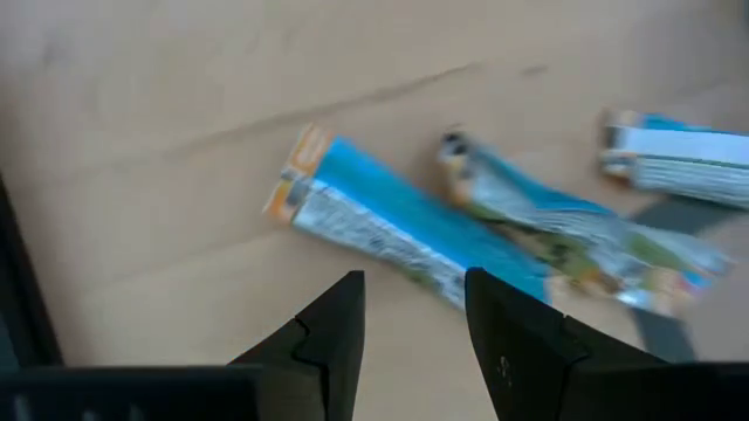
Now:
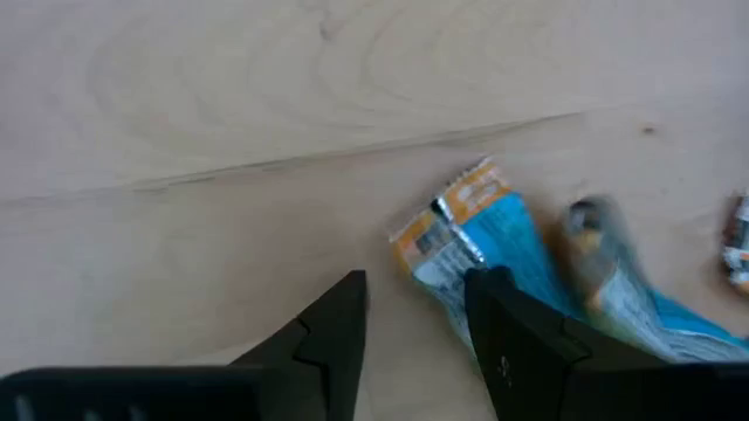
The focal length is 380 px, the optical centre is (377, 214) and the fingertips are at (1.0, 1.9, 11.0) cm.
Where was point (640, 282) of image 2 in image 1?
[516, 182]
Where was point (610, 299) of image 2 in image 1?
[483, 197]
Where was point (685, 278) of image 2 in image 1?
[579, 176]
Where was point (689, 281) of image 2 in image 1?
[583, 177]
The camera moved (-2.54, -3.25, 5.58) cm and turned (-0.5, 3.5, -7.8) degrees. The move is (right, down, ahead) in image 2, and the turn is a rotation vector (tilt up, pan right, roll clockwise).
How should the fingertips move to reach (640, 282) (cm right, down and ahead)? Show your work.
Same point in image 1: (516, 182)
Lens distortion: small
With the camera's turn undone = (516, 182) rotated by (0.5, -3.5, 7.8) degrees = (494, 197)
Shift in x = 494 − 640 = -146 px
Pixels from centre = 494 − 377 = 117 px
Depth = (focal length × move right − pixels from centre × move ahead) / shift = (380 × (-2.54) − 117 × 5.58) / (-146) = (-965.2 − 652.86) / (-146) = -1618.06 / (-146) = 11.1 cm
Right of the camera = (x − centre x) × depth / focal length = (640 − 377) × 11.1 / 380 = 7.7 cm
Down from the camera = (y − centre y) × depth / focal length = (282 − 214) × 11.1 / 380 = 2.0 cm
From the fingertips = (right, down, depth) − fingertips = (7.7, 2.0, 11.1) − (1.0, 1.9, 11.0) = (6.7, 0.1, 0.1) cm
Is that point where the fingertips would close? no
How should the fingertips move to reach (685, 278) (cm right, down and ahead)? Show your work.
Same point in image 1: (579, 176)
Lens distortion: small
With the camera's turn undone = (579, 176) rotated by (0.5, -3.5, 7.8) degrees = (554, 199)
Shift in x = 554 − 685 = -131 px
Pixels from centre = 554 − 377 = 177 px
Depth = (focal length × move right − pixels from centre × move ahead) / shift = (380 × (-2.54) − 177 × 5.58) / (-131) = (-965.2 − 987.66) / (-131) = -1952.86 / (-131) = 14.9 cm
Right of the camera ≈ 12.2 cm
Down from the camera ≈ 2.6 cm
From the fingertips = (right, down, depth) − fingertips = (12.2, 2.6, 14.9) − (1.0, 1.9, 11.0) = (11.2, 0.7, 3.9) cm
Is that point where the fingertips would close? no
